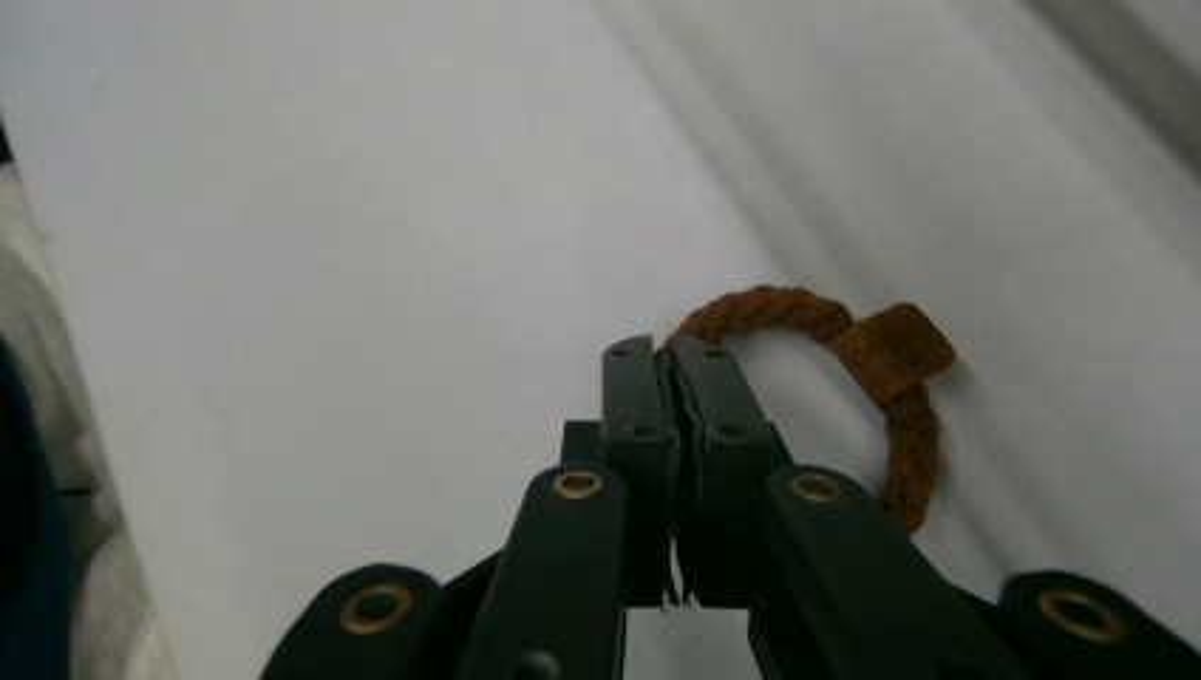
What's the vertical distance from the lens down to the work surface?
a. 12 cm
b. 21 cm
a. 12 cm
